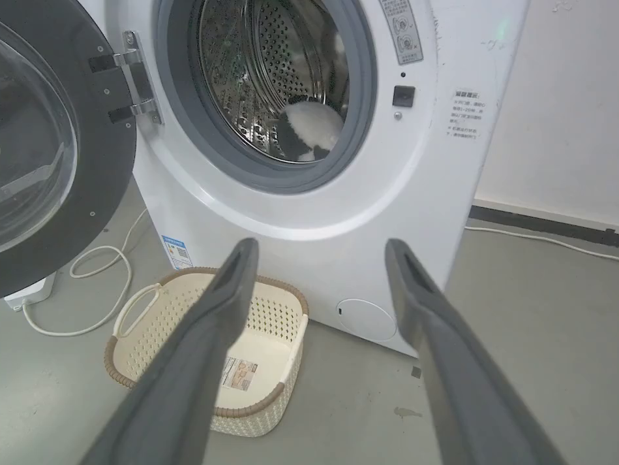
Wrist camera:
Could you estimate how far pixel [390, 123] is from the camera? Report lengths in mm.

Its depth is about 378 mm.

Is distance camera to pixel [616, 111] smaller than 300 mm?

no

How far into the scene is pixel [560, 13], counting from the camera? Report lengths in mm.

Pixel [560, 13] sits about 615 mm away.

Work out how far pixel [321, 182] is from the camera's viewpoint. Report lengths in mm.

Around 471 mm.

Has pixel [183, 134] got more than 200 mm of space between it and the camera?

yes

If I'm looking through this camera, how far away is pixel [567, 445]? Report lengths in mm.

It's roughly 485 mm from the lens.

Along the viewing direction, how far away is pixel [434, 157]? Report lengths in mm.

Depth: 357 mm.

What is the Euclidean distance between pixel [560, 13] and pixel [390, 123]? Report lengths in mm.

I'd say 575 mm.

